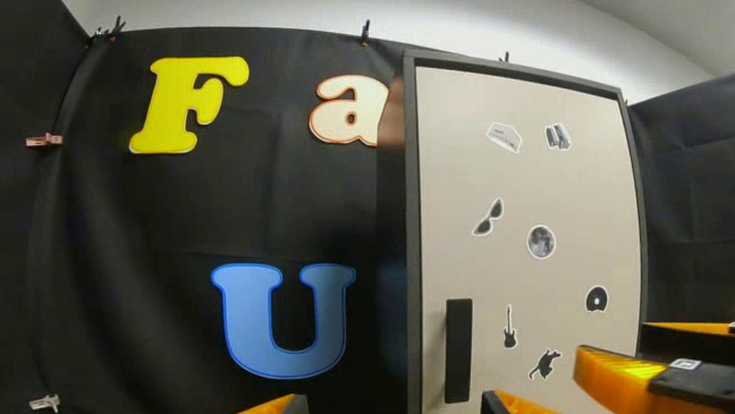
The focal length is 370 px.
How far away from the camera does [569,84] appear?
50.5cm

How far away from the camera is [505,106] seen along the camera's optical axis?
19.00 inches

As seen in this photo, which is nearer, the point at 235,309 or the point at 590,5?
the point at 235,309

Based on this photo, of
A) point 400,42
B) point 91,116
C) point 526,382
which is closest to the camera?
point 526,382

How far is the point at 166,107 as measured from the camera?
0.816 metres

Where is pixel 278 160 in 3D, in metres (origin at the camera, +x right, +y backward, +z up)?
(-0.219, -0.870, 0.131)

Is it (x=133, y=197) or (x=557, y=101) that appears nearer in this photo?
(x=557, y=101)

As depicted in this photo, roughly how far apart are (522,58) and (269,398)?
60.07 inches

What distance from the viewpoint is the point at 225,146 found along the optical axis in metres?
0.841

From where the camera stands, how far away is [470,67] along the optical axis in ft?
1.618

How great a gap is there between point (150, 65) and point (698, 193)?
71.91 inches

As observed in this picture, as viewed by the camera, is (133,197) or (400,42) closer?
(133,197)

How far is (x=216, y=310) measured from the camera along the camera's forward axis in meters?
0.757

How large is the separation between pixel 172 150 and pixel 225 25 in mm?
539

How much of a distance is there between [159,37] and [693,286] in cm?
195.3

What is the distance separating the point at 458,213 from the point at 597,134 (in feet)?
0.958

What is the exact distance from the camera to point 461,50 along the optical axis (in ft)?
3.792

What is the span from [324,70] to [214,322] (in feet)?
2.620

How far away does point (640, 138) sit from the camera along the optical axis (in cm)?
114.7

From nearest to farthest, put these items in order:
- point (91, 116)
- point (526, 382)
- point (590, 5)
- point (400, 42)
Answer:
point (526, 382), point (91, 116), point (400, 42), point (590, 5)

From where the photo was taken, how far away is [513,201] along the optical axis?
1.486 feet

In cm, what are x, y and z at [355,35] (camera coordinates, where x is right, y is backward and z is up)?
(-4.7, -107.7, 64.1)

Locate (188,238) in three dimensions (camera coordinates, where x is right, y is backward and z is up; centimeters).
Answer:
(-41.8, -77.4, -7.9)
